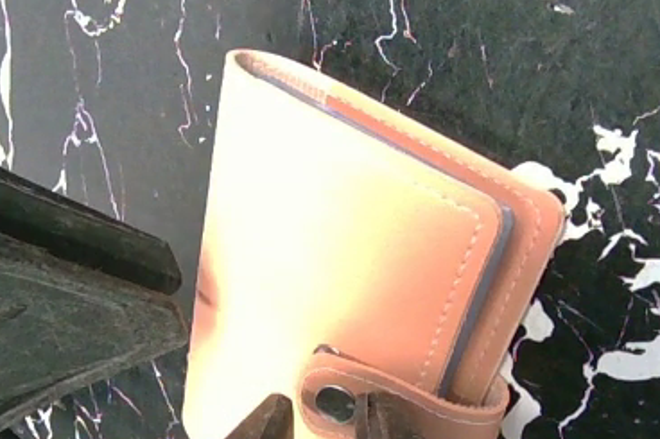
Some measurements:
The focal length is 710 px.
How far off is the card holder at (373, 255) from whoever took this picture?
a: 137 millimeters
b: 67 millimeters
a
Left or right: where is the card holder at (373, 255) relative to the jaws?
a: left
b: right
b
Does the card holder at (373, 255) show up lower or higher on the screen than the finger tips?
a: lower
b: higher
b
